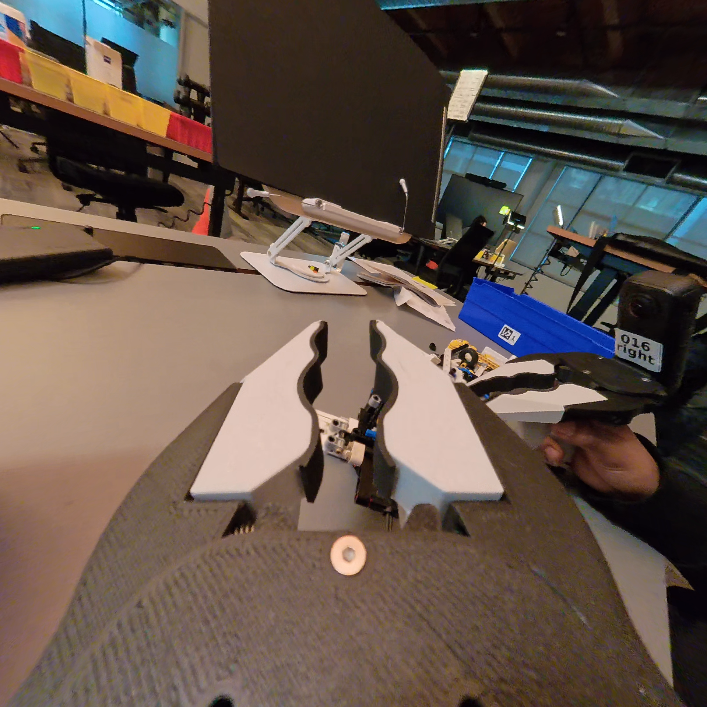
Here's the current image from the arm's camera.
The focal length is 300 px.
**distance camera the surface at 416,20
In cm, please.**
409.2 cm

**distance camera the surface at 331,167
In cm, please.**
43.1 cm

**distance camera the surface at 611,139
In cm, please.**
425.8 cm

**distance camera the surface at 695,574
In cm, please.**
25.3 cm

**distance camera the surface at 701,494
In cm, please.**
25.9 cm

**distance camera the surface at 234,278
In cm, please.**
45.2 cm

